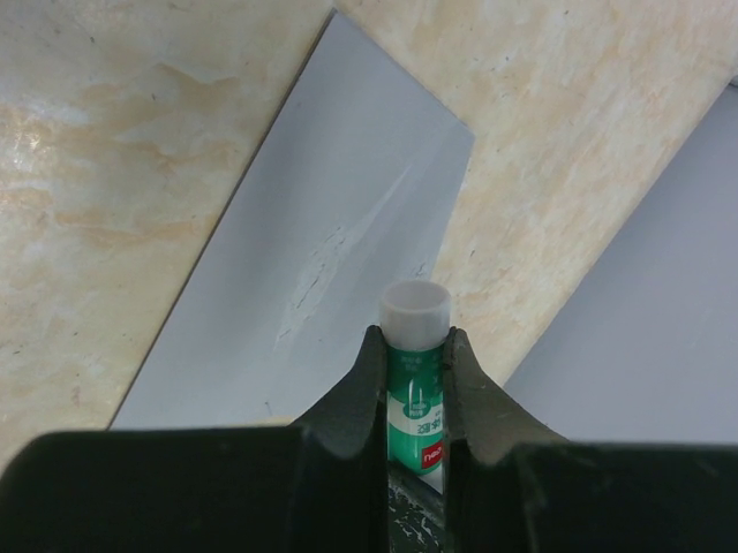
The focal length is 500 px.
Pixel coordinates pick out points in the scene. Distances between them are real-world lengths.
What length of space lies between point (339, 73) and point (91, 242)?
0.114 metres

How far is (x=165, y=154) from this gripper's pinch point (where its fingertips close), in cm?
11.2

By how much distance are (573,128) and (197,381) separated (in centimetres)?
33.2

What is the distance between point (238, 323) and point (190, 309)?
3.0 centimetres

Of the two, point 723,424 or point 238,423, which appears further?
point 723,424

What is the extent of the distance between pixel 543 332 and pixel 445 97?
549 mm

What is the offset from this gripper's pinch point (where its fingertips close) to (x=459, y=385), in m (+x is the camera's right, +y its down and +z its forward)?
(0.003, 0.003, -0.049)

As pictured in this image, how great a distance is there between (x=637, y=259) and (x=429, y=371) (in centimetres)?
69.8

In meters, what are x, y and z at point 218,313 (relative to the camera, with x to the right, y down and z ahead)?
(-0.071, 0.018, 0.245)

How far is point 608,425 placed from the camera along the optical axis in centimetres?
70.4

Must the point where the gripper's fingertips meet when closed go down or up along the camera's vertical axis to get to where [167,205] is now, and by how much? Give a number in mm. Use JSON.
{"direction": "up", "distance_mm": 46}

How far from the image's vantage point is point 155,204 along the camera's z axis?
7.53 inches

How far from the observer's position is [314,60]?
19.7 cm

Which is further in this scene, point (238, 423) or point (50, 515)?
point (238, 423)

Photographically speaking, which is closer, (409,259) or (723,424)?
(409,259)

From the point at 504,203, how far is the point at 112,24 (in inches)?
11.64

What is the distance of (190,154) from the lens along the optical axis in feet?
0.618

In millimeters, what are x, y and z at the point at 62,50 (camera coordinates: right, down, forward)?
(-84, -63, 145)

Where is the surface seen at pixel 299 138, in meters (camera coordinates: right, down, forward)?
(-0.029, -0.058, 0.215)

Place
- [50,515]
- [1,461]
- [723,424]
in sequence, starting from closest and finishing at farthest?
[50,515] → [1,461] → [723,424]

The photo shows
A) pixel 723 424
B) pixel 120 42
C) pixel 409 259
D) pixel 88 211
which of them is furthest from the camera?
pixel 723 424

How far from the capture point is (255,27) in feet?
0.575

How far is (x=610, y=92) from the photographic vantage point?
0.396 m

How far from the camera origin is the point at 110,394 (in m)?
0.231

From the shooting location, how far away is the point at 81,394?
221 mm

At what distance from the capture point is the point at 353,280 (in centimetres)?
30.3

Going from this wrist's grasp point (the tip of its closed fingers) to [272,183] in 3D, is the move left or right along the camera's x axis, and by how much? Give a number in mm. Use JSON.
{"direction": "left", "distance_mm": 57}
